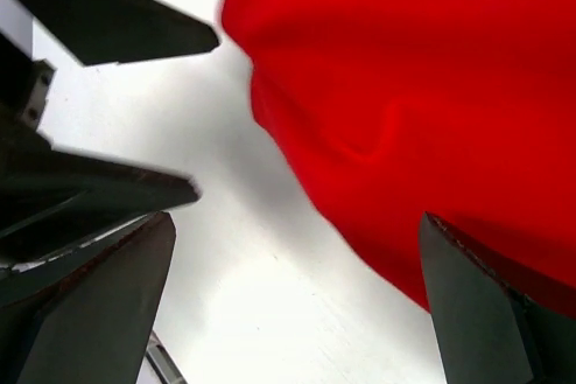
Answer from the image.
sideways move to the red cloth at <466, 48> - 62 millimeters to the right.
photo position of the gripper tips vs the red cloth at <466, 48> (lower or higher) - Lower.
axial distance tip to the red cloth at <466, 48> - 60 millimeters.
